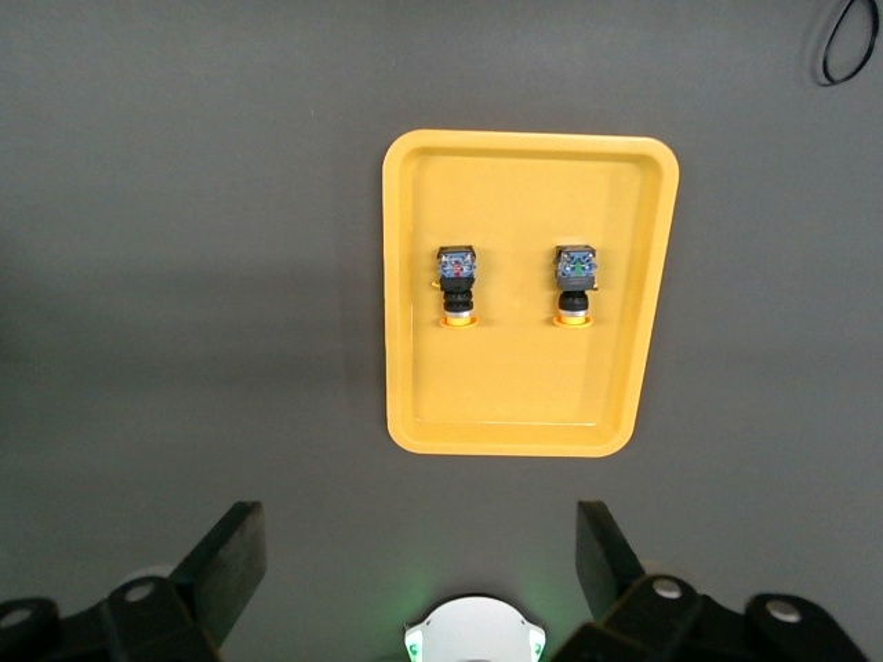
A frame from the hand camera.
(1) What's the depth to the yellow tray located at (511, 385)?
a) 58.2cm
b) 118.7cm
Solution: a
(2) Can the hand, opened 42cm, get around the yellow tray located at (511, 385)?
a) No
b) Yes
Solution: b
